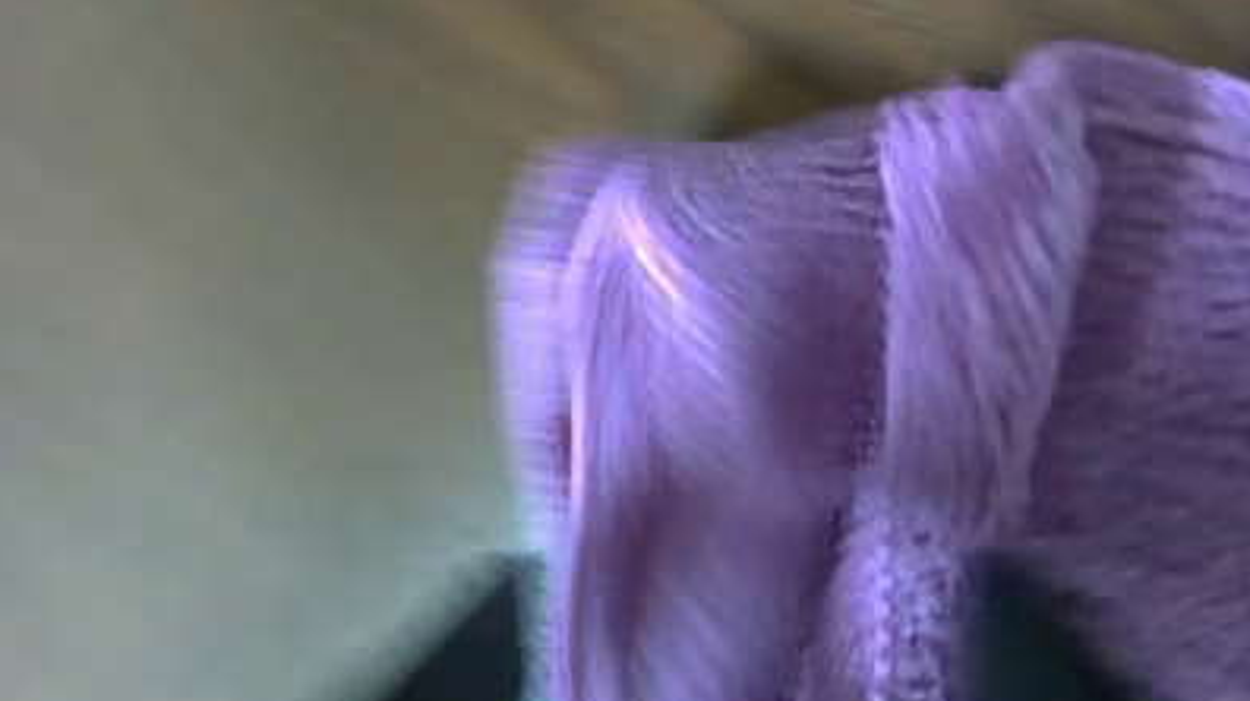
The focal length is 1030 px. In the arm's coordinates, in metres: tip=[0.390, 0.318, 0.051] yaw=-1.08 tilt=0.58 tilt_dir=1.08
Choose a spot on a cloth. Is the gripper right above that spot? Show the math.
Cloth: at (1242, 348)
Going straight down, the gripper lands at: (819, 558)
Offset right in the image ≈ 0.046 m
Offset up in the image ≈ 0.025 m
Image right, in the arm's axes = (cos(yaw), sin(yaw)) = (cos(-1.08), sin(-1.08)) = (0.471, -0.882)
Image up, in the arm's axes = (-sin(yaw), cos(yaw)) = (0.882, 0.471)
Move = offset right × image right + offset up × image up = 0.046 × (0.471, -0.882) + 0.025 × (0.882, 0.471) = (0.044, -0.029) m
Target = tip + move = (0.390, 0.318) + (0.044, -0.029) = (0.434, 0.289) m
Distance to move = √(0.044² + (-0.029)²) = 0.053 m
Lined up (within 0.02 m)? 0.053 ≥ 0.02, so no
